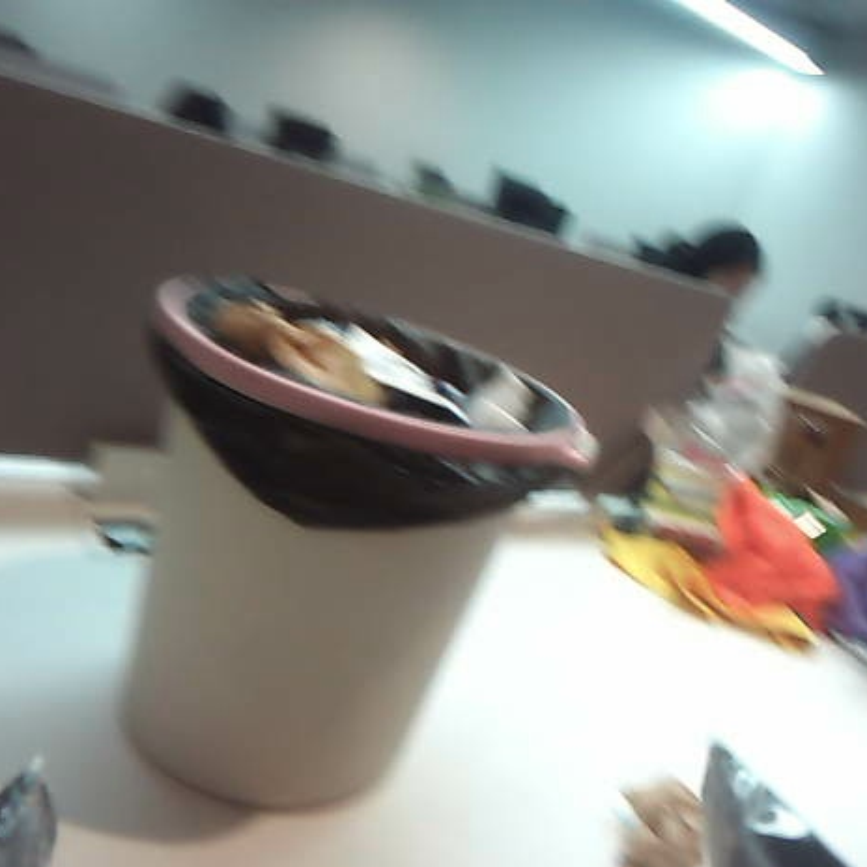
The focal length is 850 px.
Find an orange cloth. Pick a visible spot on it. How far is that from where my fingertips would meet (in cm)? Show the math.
Where the fingertips would meet: pixel (371, 790), depth ~ 9.5 cm
Orange cloth: pixel (768, 565), depth ~ 100.7 cm
Forward = object depth - fingertip depth = 100.7 - 9.5 = 91.2 cm
Right of the fingertips ~ 38.1 cm
Down from the fingertips ~ 9.8 cm
Straight-line distance = sqrt(forward**2 + right**2 + down**2) = sqrt(91.2**2 + 38.1**2 + 9.8**2) = 99.3 cm
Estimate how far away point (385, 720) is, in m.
0.497
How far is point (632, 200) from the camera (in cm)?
430.2
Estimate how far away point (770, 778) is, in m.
0.692
